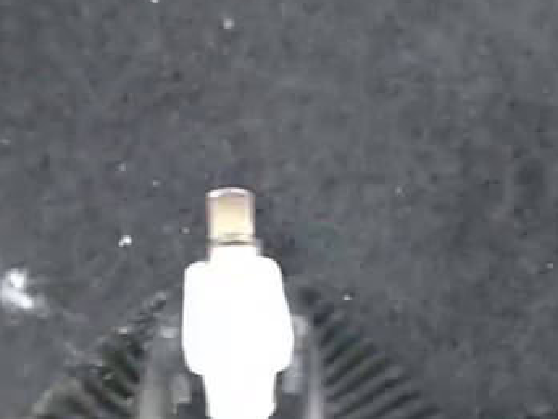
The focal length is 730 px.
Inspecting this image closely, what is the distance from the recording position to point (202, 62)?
0.105 m

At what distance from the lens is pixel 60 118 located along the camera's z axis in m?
0.104

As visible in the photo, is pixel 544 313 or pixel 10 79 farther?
pixel 544 313

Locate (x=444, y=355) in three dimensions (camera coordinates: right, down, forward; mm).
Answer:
(29, 26, 130)

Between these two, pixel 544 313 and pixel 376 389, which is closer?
pixel 376 389

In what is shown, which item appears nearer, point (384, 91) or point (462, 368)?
point (384, 91)

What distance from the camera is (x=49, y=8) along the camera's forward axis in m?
0.099

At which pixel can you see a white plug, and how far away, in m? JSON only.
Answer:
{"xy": [236, 352], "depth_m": 0.109}

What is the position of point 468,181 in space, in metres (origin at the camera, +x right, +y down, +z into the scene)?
(0.031, -0.005, 0.119)

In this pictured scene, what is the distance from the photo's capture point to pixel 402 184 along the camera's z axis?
11.7cm

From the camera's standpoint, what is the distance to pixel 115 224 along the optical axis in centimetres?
11.1

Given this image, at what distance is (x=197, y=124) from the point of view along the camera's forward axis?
0.353 ft

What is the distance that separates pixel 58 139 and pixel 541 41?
0.243 ft

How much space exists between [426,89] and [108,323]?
6.1 centimetres

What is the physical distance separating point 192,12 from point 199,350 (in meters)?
0.049

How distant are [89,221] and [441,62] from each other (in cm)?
5.8

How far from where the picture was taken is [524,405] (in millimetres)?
137

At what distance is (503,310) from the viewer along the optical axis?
0.423 ft
